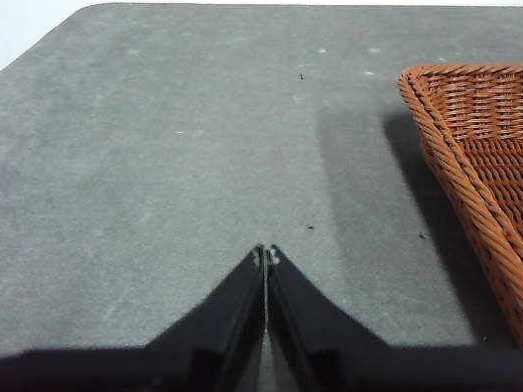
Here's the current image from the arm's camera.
sideways alignment to the brown wicker basket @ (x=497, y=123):
19 cm right
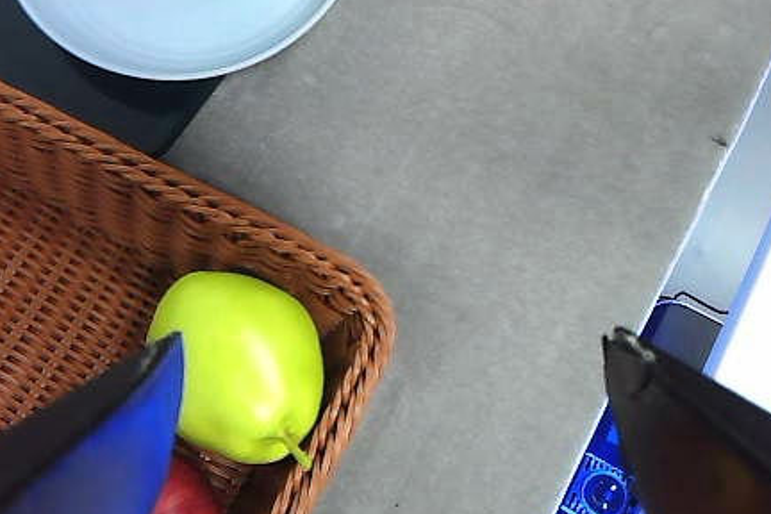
sideways alignment to the green pear:
6 cm left
